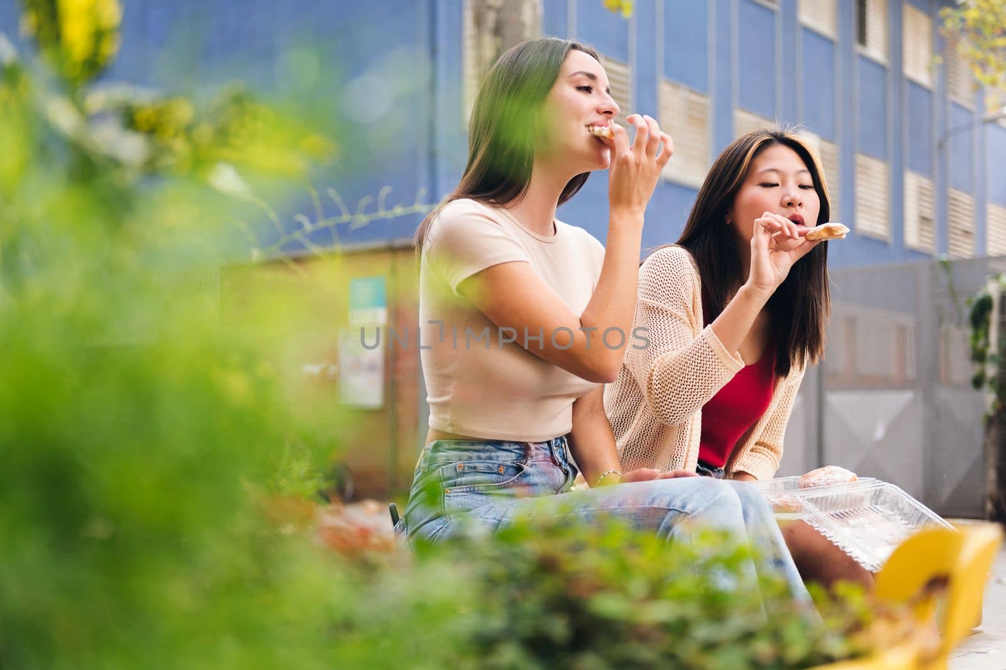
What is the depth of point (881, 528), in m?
2.03
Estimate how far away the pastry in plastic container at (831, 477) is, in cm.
231.8
